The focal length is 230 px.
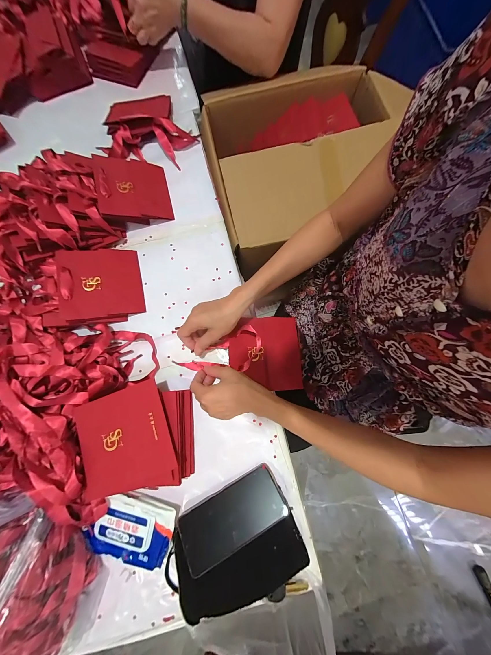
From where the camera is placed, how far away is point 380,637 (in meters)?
0.991

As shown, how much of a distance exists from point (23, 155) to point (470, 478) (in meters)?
1.068

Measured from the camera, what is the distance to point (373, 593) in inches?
39.93

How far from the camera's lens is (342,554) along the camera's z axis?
40.78 inches

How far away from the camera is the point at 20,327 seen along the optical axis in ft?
1.297

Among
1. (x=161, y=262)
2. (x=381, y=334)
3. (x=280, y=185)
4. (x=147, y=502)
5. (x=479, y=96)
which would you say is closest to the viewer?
(x=479, y=96)

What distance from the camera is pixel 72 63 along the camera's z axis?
0.548 meters

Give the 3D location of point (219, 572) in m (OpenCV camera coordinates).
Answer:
(-0.038, 0.353, 0.325)

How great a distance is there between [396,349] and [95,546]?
538 millimetres

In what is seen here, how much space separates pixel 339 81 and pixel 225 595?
1045mm

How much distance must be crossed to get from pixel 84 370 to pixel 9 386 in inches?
3.80

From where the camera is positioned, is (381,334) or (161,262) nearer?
(381,334)

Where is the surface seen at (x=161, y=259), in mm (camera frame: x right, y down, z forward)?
(-179, -144, 480)

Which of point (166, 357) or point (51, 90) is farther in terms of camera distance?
point (51, 90)

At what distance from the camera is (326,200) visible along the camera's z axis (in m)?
0.600

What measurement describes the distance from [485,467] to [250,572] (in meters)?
0.337

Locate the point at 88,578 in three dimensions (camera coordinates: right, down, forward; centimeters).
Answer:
(-23.9, 38.2, 34.3)

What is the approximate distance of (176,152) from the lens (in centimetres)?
52.5

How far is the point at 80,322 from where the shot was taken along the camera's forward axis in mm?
420

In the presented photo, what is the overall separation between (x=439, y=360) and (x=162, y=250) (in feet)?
1.617

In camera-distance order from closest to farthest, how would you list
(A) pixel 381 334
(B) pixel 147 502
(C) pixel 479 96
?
(C) pixel 479 96, (A) pixel 381 334, (B) pixel 147 502

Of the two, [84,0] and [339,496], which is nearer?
[84,0]

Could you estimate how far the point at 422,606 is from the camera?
101.8 centimetres
